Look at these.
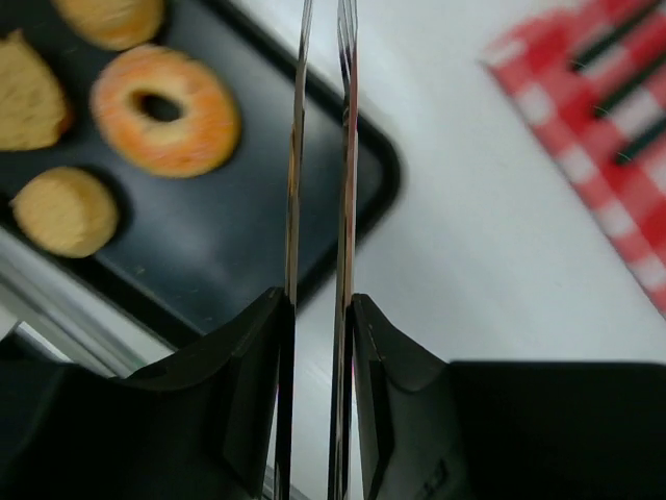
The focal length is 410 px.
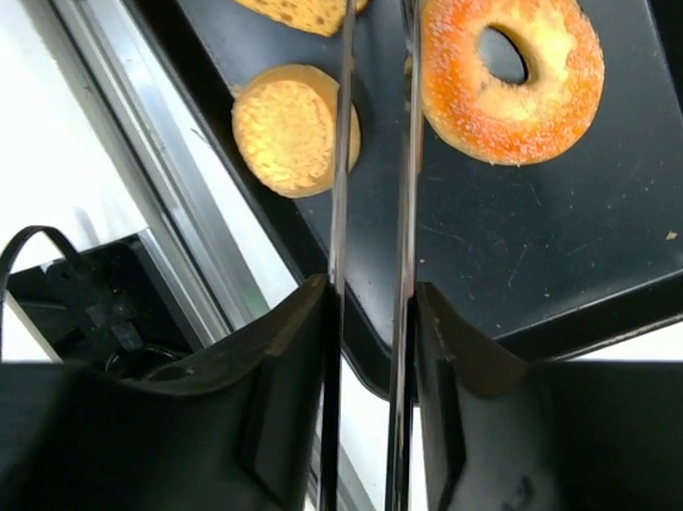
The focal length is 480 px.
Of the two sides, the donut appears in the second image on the right.
